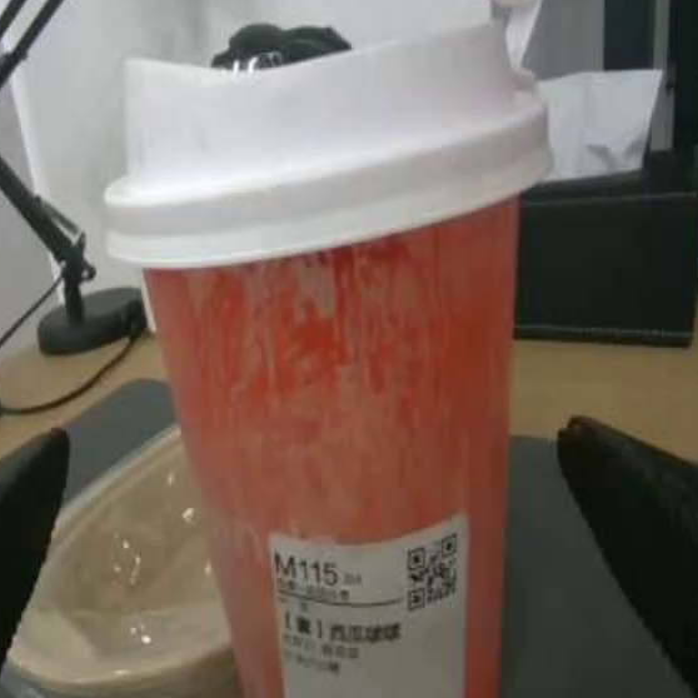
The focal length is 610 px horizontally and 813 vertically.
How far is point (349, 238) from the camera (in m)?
0.08
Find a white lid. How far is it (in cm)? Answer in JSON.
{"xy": [380, 141], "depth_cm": 8.4}
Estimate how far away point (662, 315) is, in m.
0.47
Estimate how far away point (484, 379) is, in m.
0.10
